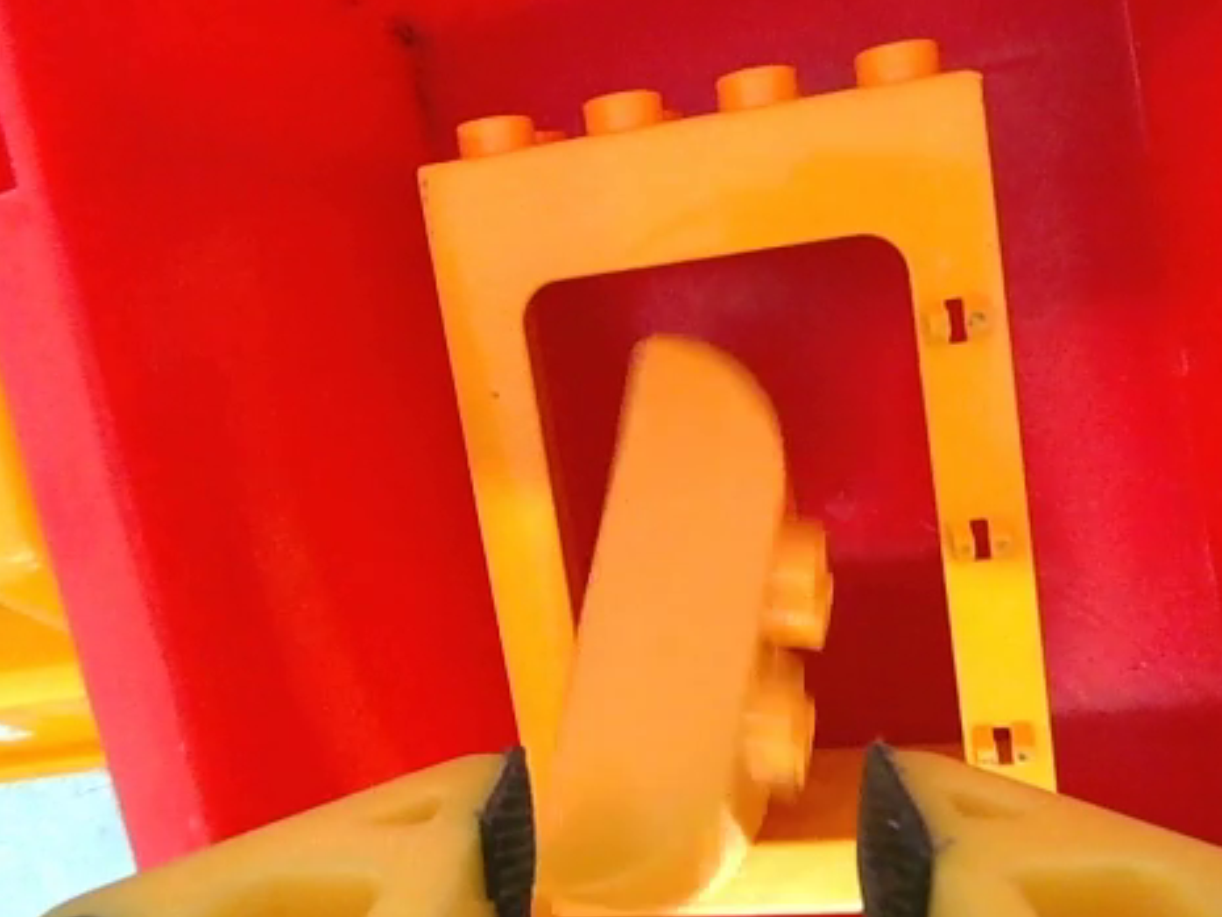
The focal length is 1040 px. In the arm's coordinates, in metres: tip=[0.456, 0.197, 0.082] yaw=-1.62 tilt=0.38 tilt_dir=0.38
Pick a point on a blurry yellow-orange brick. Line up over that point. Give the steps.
Blurry yellow-orange brick: at (666, 603)
Where the gripper would land: (722, 718)
Gap right in the picture ≈ -0.008 m
Gap up in the picture ≈ 0.012 m
Picture right, in the arm's axes = (cos(yaw), sin(yaw)) = (cos(-1.62), sin(-1.62)) = (-0.049, -0.999)
Picture up, in the arm's axes = (-sin(yaw), cos(yaw)) = (0.999, -0.049)
Move = gap right · picture right + gap up · picture up = -0.008 · (-0.049, -0.999) + 0.012 · (0.999, -0.049) = (0.012, 0.007) m
New position = tip + move = (0.456, 0.197) + (0.012, 0.007) = (0.468, 0.204) m
Distance to move = √(0.012² + 0.007²) = 0.014 m
Lined up to begin with (within 0.02 m)? 0.014 < 0.02, so yes
